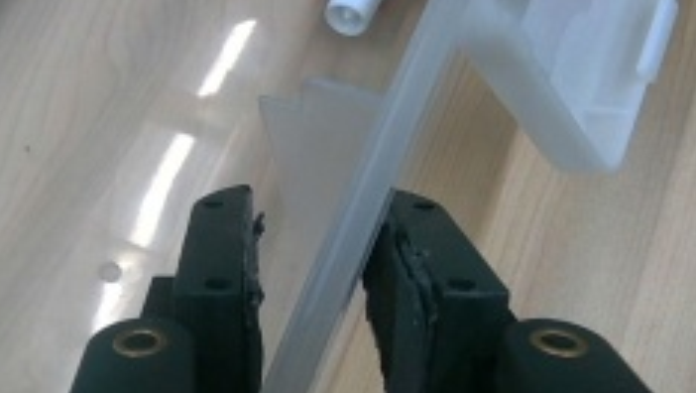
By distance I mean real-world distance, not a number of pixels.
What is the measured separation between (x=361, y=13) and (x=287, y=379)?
0.441 feet

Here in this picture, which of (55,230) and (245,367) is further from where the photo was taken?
(55,230)

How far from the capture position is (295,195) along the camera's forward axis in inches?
7.13

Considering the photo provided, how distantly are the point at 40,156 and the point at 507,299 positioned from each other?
0.532 ft

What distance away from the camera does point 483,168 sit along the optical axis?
0.626 feet

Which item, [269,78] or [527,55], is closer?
[527,55]

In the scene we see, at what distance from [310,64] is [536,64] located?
0.107 m

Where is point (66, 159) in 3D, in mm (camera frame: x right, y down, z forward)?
(-87, -12, 192)

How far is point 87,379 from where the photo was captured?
0.066 m

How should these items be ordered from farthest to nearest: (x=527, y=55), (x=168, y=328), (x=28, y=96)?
1. (x=28, y=96)
2. (x=527, y=55)
3. (x=168, y=328)

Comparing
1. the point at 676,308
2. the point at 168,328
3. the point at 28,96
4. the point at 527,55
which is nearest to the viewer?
the point at 168,328

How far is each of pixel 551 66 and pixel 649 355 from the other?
0.093m

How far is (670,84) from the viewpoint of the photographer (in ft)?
0.661

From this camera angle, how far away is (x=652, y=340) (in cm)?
17.2

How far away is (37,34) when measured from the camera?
0.691 ft

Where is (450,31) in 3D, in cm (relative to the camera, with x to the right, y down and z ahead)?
(1.3, -2.1, 8.6)

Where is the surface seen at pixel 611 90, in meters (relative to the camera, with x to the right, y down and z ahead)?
(0.051, -0.020, 0.137)

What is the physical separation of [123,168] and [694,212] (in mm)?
161

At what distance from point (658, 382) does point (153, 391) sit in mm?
144

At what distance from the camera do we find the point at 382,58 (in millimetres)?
207

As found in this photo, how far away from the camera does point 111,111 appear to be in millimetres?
199

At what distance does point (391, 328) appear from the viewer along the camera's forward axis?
96 mm

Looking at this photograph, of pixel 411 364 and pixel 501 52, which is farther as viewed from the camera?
pixel 501 52
